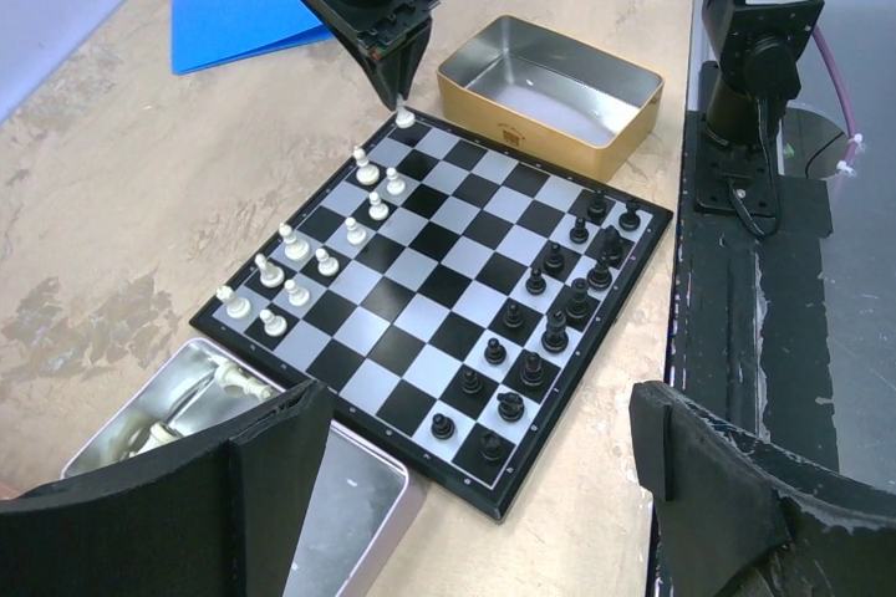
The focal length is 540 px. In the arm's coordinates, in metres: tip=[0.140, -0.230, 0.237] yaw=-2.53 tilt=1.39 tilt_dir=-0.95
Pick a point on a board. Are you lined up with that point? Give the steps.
Board: pixel (398, 320)
Spot straight below the gripper: (521, 532)
Error right in the picture ≈ -0.090 m
Error up in the picture ≈ 0.146 m
Picture right, in the arm's axes = (cos(yaw), sin(yaw)) = (cos(-2.53), sin(-2.53)) = (-0.819, -0.574)
Picture up, in the arm's axes = (-sin(yaw), cos(yaw)) = (0.574, -0.819)
Move = error right × picture right + error up × picture up = -0.090 × (-0.819, -0.574) + 0.146 × (0.574, -0.819) = (0.158, -0.068) m
Goal = tip + move = (0.140, -0.230) + (0.158, -0.068) = (0.298, -0.298) m
Length of the move = √(0.158² + (-0.068)²) = 0.172 m
Lined up (within 0.02 m)? 0.172 ≥ 0.02, so no
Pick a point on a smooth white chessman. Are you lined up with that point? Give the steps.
Smooth white chessman: pixel (274, 320)
Spot straight below the gripper: (521, 532)
Error right in the picture ≈ -0.180 m
Error up in the picture ≈ 0.142 m
Picture right, in the arm's axes = (cos(yaw), sin(yaw)) = (cos(-2.53), sin(-2.53)) = (-0.819, -0.574)
Picture up, in the arm's axes = (-sin(yaw), cos(yaw)) = (0.574, -0.819)
Move = error right × picture right + error up × picture up = -0.180 × (-0.819, -0.574) + 0.142 × (0.574, -0.819) = (0.229, -0.013) m
Goal = tip + move = (0.140, -0.230) + (0.229, -0.013) = (0.369, -0.243) m
Length of the move = √(0.229² + (-0.013)²) = 0.229 m
Lined up (within 0.02 m)? 0.229 ≥ 0.02, so no
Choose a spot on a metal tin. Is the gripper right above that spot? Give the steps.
Metal tin: pixel (368, 496)
Spot straight below the gripper: (521, 532)
Error right in the picture ≈ -0.101 m
Error up in the picture ≈ 0.022 m
Picture right, in the arm's axes = (cos(yaw), sin(yaw)) = (cos(-2.53), sin(-2.53)) = (-0.819, -0.574)
Picture up, in the arm's axes = (-sin(yaw), cos(yaw)) = (0.574, -0.819)
Move = error right × picture right + error up × picture up = -0.101 × (-0.819, -0.574) + 0.022 × (0.574, -0.819) = (0.095, 0.040) m
Goal = tip + move = (0.140, -0.230) + (0.095, 0.040) = (0.235, -0.190) m
Length of the move = √(0.095² + 0.040²) = 0.103 m
Lined up (within 0.02 m)? 0.103 ≥ 0.02, so no
